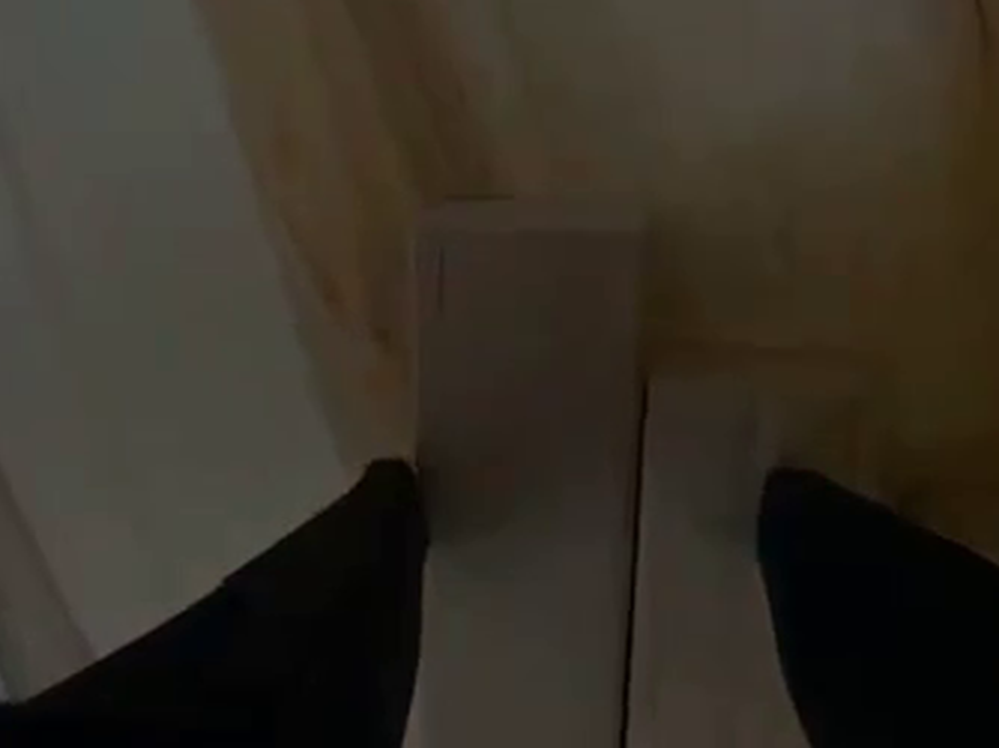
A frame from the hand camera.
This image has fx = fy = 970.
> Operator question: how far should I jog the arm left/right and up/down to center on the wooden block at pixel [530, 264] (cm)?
0.9 centimetres left / 2.9 centimetres up
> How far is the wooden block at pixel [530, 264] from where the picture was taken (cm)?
9.8 centimetres
